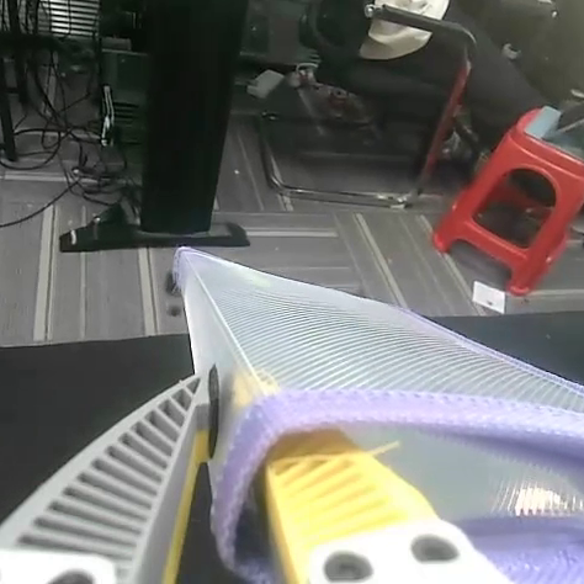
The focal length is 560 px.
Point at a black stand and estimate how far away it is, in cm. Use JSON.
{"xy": [195, 28], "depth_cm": 101.0}
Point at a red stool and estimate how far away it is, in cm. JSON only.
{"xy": [573, 178], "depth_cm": 137.9}
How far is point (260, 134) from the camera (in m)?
1.782
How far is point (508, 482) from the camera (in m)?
0.126
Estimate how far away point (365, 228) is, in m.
1.603
